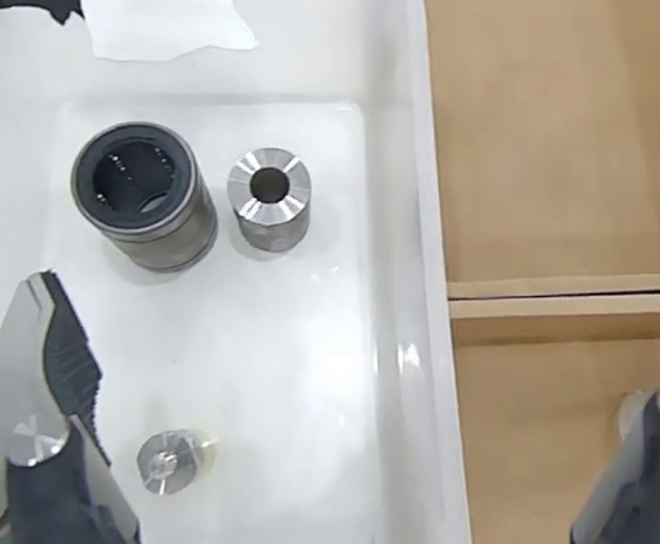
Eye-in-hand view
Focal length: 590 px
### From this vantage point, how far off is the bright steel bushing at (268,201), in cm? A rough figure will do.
29 centimeters, roughly.

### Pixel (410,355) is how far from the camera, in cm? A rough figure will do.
25 centimeters from the camera.

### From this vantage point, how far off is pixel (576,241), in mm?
Close to 324 millimeters.

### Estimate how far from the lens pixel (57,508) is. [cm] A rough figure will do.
Maybe 8 centimeters.

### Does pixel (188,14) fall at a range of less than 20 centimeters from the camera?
No.

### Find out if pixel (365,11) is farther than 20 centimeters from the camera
Yes.

